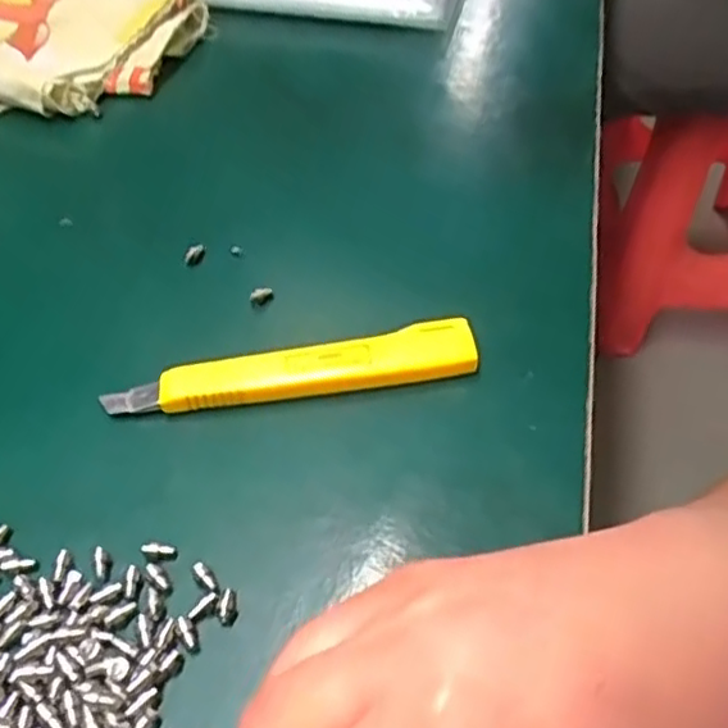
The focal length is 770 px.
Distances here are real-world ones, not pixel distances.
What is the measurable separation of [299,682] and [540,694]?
0.052m

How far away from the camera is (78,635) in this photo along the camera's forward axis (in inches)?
8.78

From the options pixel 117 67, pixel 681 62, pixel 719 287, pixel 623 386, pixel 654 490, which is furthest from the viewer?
pixel 654 490

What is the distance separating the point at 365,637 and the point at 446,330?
0.139 meters

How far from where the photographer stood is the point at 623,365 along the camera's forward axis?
1.285 meters

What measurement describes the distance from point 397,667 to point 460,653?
0.044ft

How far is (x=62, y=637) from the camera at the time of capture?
0.222 metres

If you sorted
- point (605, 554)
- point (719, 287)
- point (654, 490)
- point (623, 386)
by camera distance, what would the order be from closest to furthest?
point (605, 554), point (719, 287), point (623, 386), point (654, 490)

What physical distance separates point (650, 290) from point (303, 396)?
99.5cm

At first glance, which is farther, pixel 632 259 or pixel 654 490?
pixel 654 490

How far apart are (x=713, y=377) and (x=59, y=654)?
1242 millimetres

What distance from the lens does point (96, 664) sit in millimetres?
219

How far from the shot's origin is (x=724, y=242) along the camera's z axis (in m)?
1.587

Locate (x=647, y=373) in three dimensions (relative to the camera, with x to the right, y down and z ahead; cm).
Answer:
(47.2, 1.6, 129.0)

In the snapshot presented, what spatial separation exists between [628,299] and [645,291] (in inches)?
1.11

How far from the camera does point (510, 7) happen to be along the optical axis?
529mm

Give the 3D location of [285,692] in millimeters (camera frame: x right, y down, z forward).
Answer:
(-17, 73, 171)

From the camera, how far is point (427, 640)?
160mm

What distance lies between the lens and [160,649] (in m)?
0.222

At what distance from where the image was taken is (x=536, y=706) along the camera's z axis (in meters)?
0.151

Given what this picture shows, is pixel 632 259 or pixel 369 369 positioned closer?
pixel 369 369

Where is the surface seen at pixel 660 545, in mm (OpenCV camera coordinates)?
(76, 46, 198)

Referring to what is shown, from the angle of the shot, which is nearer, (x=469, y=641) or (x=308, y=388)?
(x=469, y=641)
